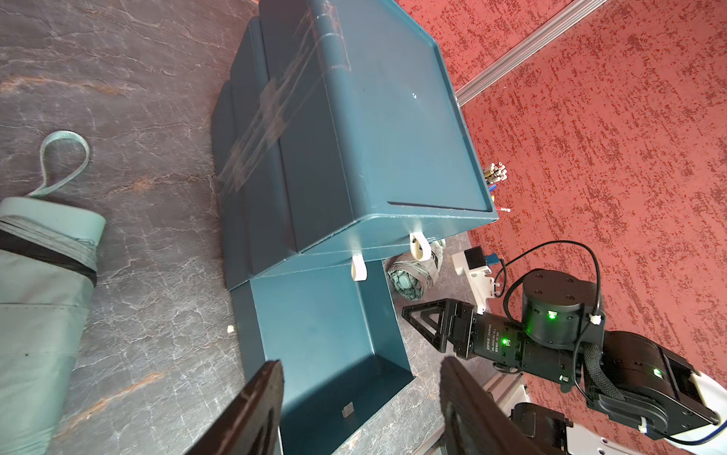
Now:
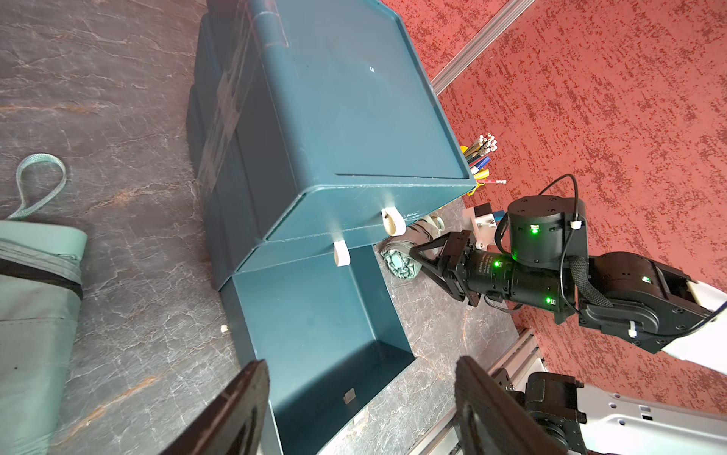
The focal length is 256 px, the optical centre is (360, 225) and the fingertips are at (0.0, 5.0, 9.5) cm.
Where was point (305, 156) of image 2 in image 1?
[363, 183]
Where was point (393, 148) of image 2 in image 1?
[432, 178]
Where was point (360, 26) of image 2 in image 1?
[406, 53]
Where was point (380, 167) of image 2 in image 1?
[422, 196]
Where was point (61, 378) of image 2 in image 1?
[69, 368]
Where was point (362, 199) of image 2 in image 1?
[399, 224]
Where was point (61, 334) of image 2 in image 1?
[74, 322]
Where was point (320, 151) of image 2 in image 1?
[376, 178]
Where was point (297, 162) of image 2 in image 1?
[355, 187]
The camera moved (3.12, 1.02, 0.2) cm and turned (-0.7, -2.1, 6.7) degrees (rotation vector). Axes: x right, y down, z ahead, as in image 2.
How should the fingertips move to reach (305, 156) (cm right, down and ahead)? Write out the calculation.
Same point in image 1: (363, 183)
Lens distortion: small
With the camera's turn undone = (363, 183) rotated by (0.7, 2.1, -6.7) degrees = (367, 179)
Parallax in x = 367 − 305 = 62 px
Pixels from centre = 367 − 360 = 7 px
Depth = (focal length × move right − pixels from centre × move ahead) ÷ parallax = (256 × 3.12 − 7 × 0.2) ÷ 62 = (798.72 − 1.4) ÷ 62 = 797.32 ÷ 62 = 12.9 cm
Right of the camera ≈ -2.8 cm
Down from the camera ≈ -3.3 cm
Offset = (right, down, depth) − fingertips = (-2.8, -3.3, 12.9) − (0.0, 5.0, 9.5) = (-2.8, -8.3, 3.4) cm
Between the fingers? no
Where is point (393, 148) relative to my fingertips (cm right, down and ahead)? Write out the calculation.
Same point in image 1: (432, 178)
Lens distortion: small
With the camera's turn undone = (432, 178) rotated by (0.7, 2.1, -6.7) degrees = (436, 165)
Parallax in x = 436 − 393 = 43 px
Pixels from centre = 436 − 360 = 76 px
Depth = (focal length × move right − pixels from centre × move ahead) ÷ parallax = (256 × 3.12 − 76 × 0.2) ÷ 43 = (798.72 − 15.2) ÷ 43 = 783.52 ÷ 43 = 18.2 cm
Right of the camera ≈ 2.4 cm
Down from the camera ≈ -5.1 cm
Offset = (right, down, depth) − fingertips = (2.4, -5.1, 18.2) − (0.0, 5.0, 9.5) = (2.4, -10.1, 8.7) cm
Between the fingers? no
